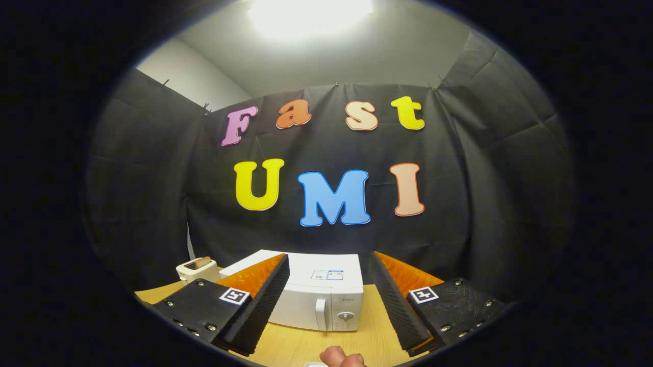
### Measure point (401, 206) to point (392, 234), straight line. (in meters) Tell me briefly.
Straight-line distance, point (401, 206) to point (392, 234): 0.154 meters.

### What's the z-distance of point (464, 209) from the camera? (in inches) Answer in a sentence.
From where the picture was taken, point (464, 209) is about 24.7 inches away.

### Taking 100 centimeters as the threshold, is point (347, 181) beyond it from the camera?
Nope

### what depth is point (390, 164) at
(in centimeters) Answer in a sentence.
In camera coordinates, point (390, 164) has a depth of 75.3 centimeters.

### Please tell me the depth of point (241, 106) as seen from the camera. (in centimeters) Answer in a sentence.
Looking through the camera, point (241, 106) is about 91.2 centimeters away.

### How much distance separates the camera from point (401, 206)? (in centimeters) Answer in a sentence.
From where the picture was taken, point (401, 206) is about 71.5 centimeters away.

